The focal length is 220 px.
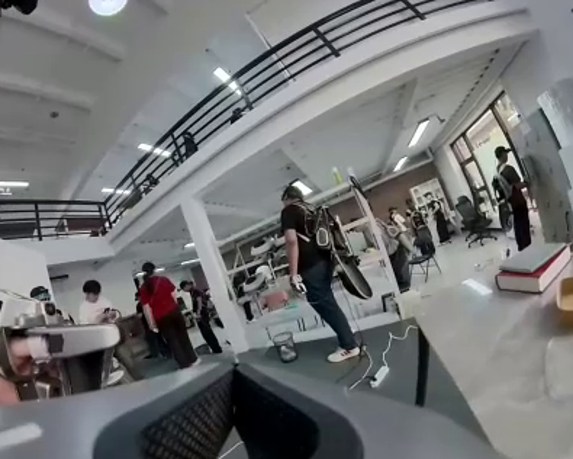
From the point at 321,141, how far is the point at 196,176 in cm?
212.0

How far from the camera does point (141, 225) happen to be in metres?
3.171

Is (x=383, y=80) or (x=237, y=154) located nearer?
(x=383, y=80)

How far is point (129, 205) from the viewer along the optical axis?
370.6cm

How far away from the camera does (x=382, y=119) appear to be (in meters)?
3.641

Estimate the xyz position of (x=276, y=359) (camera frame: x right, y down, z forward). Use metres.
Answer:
(-0.067, 1.483, 2.266)

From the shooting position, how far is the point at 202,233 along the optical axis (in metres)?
2.836

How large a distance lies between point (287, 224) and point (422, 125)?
10.960 ft

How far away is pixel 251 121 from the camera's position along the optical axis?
2.414 metres

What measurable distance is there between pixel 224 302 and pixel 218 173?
1.726 metres

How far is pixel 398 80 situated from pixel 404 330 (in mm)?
2540

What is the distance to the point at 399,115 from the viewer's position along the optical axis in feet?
11.541

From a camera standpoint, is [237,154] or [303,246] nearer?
[303,246]

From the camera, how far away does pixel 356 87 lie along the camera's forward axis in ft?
7.079

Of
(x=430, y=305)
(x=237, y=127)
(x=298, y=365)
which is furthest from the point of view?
(x=237, y=127)

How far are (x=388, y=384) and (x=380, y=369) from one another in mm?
150

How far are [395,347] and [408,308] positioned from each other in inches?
31.92

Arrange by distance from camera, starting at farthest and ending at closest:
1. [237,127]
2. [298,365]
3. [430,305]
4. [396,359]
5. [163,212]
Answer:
[163,212] > [237,127] > [298,365] > [396,359] > [430,305]

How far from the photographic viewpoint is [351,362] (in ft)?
5.680

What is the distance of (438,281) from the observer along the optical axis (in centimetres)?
351.2

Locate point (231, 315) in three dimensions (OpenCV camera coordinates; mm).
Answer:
(-719, 1170, 2743)

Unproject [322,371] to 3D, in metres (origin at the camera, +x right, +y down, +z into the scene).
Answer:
(0.370, 1.235, 1.738)
